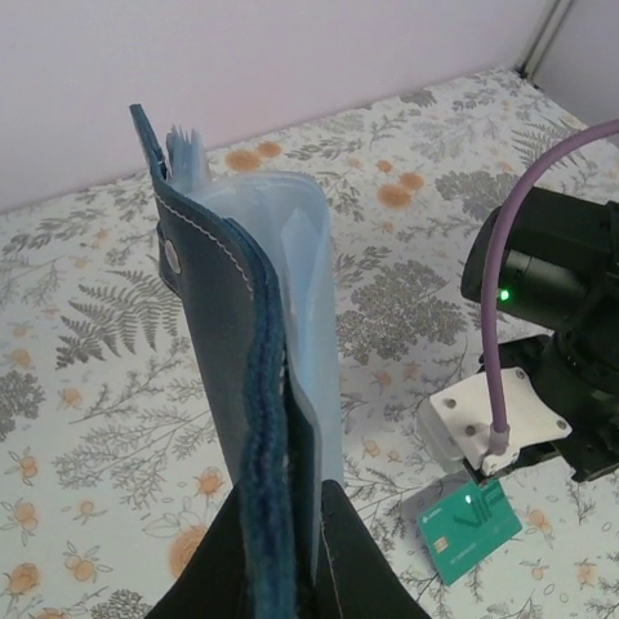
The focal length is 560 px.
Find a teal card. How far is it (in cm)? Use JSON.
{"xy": [468, 530], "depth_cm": 41.4}
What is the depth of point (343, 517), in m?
0.075
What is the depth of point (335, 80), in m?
0.693
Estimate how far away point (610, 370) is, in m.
0.311
